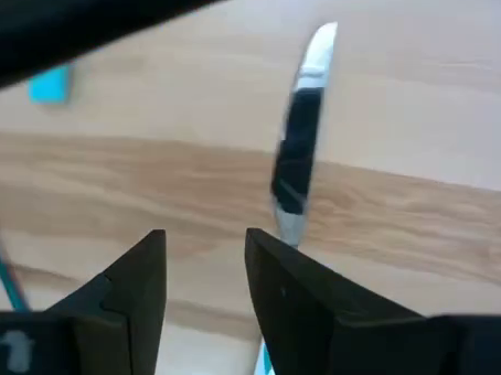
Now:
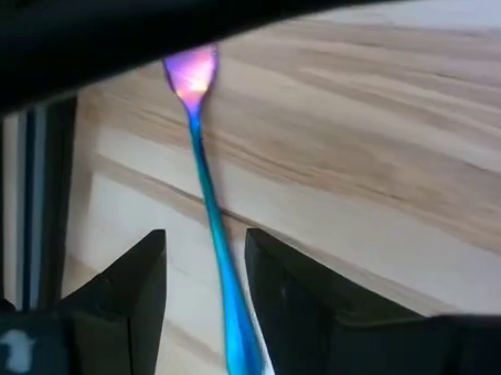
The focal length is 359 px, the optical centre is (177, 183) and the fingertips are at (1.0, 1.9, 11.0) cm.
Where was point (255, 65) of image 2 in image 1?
[9, 164]
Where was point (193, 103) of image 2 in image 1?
out of view
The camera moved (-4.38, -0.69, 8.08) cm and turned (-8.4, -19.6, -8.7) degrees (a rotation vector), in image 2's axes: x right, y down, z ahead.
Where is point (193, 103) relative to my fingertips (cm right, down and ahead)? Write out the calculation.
Same point in image 1: out of view, so can't triangulate
Estimated depth ≈ 15.3 cm
Right of the camera = (x - centre x) * depth / focal length = (193 - 177) * 15.3 / 359 = 0.7 cm
Down from the camera = (y - centre y) * depth / focal length = (103 - 183) * 15.3 / 359 = -3.4 cm
Offset = (right, down, depth) - fingertips = (0.7, -3.4, 15.3) - (1.0, 1.9, 11.0) = (-0.3, -5.3, 4.3) cm
If I closed now, would that point be between the fingertips? no
